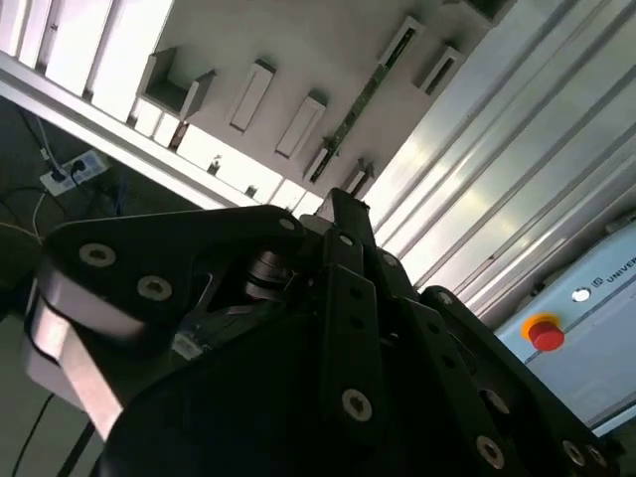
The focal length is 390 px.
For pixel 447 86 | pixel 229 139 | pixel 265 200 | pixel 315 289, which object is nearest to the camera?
pixel 315 289

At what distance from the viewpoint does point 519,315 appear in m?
0.39

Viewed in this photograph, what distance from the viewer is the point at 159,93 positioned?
0.29m

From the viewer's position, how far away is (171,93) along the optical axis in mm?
304

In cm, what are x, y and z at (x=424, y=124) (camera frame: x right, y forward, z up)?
(9.2, 33.2, 9.4)

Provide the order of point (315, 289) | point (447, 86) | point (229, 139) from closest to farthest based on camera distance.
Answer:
point (315, 289)
point (447, 86)
point (229, 139)

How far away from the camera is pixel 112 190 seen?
128.4 centimetres

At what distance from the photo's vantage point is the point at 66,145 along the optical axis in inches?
48.15

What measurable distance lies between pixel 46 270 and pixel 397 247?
0.35 meters

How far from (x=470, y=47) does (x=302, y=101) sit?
134 millimetres

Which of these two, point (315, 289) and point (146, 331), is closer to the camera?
point (146, 331)

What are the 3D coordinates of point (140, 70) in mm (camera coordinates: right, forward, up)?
(-144, 319, 136)

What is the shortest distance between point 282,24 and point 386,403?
0.29 meters

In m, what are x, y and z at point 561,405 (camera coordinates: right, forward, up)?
(0.058, 0.092, -0.040)

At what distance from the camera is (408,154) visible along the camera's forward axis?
346 mm

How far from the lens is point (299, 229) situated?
0.12 m

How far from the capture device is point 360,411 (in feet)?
0.21

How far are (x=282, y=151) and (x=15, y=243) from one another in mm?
1526

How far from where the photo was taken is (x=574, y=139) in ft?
1.09

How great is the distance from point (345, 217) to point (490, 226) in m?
0.28

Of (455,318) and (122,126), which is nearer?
(455,318)

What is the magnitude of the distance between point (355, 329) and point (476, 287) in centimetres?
37.5

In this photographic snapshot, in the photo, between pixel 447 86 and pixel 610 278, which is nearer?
pixel 447 86
